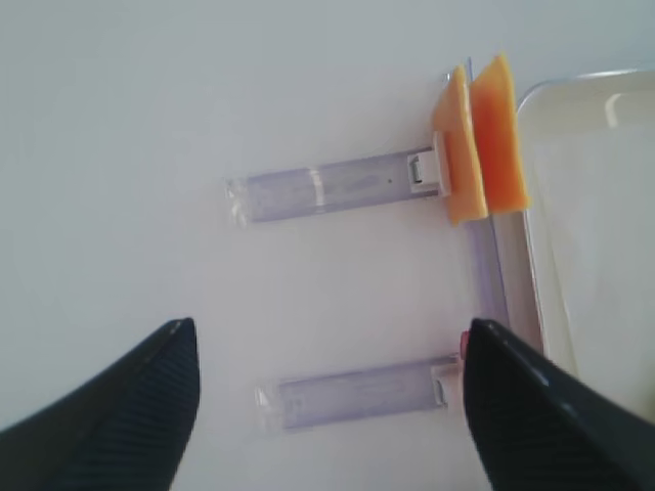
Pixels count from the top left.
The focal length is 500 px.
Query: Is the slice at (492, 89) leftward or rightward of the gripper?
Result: right
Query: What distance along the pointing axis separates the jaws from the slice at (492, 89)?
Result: about 0.182 m
